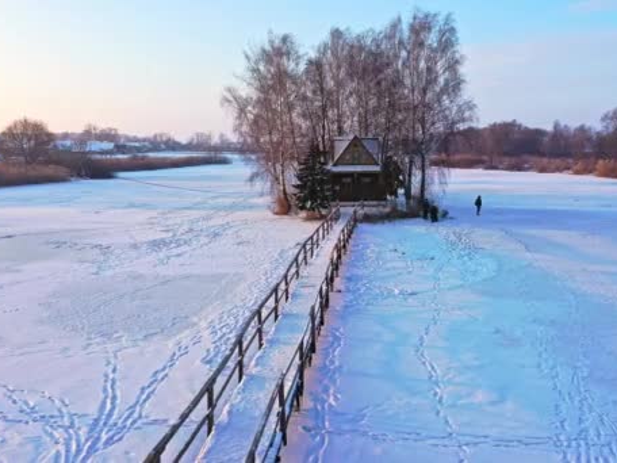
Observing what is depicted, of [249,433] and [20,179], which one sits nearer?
[249,433]

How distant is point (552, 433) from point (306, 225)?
23.3 m

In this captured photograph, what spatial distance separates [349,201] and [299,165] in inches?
139

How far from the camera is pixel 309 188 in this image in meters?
31.8

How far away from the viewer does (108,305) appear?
1517 centimetres

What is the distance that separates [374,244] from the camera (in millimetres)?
23060

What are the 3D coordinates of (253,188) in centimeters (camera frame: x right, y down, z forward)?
(-542, -423, 5843)

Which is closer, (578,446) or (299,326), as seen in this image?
(578,446)

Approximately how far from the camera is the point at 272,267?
19.4 metres

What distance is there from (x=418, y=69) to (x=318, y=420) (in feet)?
95.2

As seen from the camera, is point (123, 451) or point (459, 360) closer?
point (123, 451)

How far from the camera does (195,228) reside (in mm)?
30691

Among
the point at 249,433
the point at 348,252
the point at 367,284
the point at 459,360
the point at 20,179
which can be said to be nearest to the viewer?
the point at 249,433

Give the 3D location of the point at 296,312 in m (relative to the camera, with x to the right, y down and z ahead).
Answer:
(-0.23, 1.61, 11.77)

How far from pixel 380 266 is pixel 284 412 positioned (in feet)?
39.9

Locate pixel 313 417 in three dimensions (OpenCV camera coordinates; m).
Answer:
(0.07, 2.54, 8.01)

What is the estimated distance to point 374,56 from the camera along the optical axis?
35.1 metres

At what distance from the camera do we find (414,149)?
33826 mm

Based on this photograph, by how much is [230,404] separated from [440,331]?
19.7ft

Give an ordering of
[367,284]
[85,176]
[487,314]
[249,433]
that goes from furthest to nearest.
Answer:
[85,176]
[367,284]
[487,314]
[249,433]

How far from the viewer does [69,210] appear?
39647 mm

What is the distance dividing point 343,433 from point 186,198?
43.6 metres

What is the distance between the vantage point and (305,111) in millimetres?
35907
